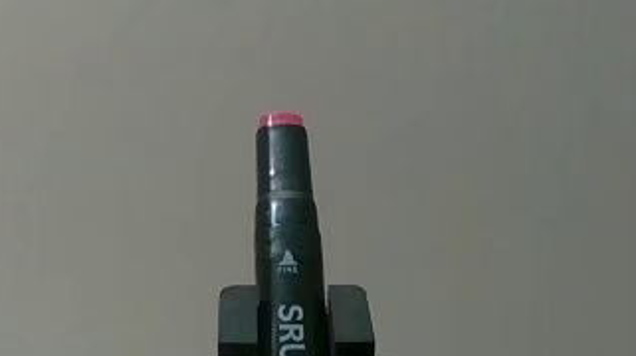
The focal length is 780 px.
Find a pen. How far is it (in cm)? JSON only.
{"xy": [284, 242], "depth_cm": 17.0}
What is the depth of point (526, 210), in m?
0.30
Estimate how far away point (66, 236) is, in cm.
41.2
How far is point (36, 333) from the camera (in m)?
0.43
